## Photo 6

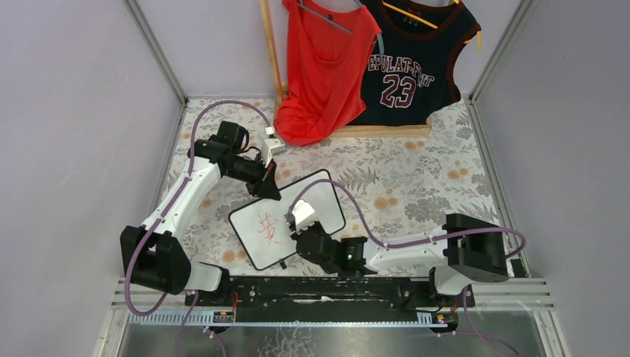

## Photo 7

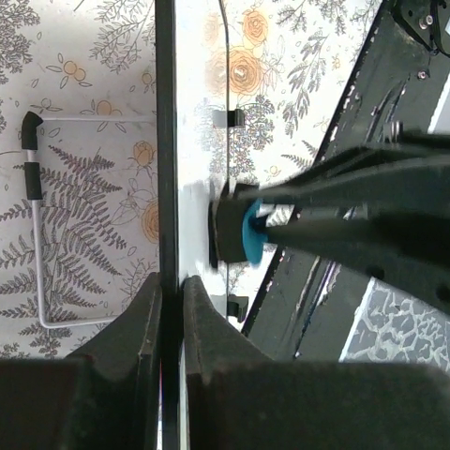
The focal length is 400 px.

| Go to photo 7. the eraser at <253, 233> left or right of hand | right |
